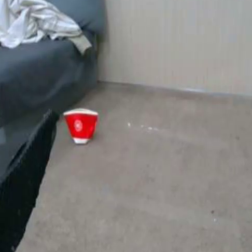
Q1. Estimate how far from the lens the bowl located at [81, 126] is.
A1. Roughly 110.6 cm.

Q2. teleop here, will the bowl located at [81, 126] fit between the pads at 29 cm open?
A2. Yes.

